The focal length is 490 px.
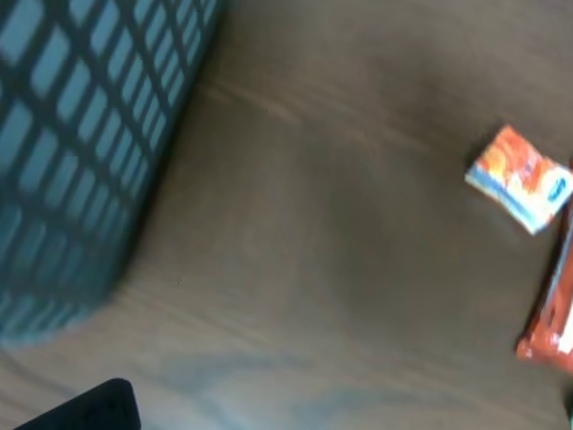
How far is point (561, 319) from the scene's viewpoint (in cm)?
32.8

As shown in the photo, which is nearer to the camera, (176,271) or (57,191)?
(57,191)

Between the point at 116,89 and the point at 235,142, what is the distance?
14.2 centimetres

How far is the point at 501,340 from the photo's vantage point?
1.142 ft

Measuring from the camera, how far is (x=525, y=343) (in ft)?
1.10

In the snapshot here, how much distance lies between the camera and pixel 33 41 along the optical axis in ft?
0.67

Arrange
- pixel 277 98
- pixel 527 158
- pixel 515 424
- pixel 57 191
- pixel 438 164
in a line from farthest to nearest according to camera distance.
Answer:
1. pixel 277 98
2. pixel 438 164
3. pixel 527 158
4. pixel 515 424
5. pixel 57 191

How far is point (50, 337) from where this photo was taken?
37.5cm

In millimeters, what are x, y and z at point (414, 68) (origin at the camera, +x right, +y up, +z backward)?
(113, 130, -424)

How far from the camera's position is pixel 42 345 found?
1.224 feet

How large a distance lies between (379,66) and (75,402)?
1.288 feet

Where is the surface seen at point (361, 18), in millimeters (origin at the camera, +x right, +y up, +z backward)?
(69, 177, -442)

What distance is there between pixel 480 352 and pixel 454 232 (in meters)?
0.10

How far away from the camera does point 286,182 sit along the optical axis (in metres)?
0.40

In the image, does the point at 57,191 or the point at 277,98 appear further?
the point at 277,98

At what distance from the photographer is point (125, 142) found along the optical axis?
0.31m

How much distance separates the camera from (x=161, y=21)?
1.015 feet

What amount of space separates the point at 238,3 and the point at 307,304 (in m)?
0.28

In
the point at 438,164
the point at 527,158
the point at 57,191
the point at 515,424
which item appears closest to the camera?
the point at 57,191

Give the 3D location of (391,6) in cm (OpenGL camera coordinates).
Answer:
(9.7, 19.1, -44.4)

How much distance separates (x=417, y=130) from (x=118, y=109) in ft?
0.77

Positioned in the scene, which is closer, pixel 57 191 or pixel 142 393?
pixel 57 191

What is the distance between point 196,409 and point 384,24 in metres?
0.35
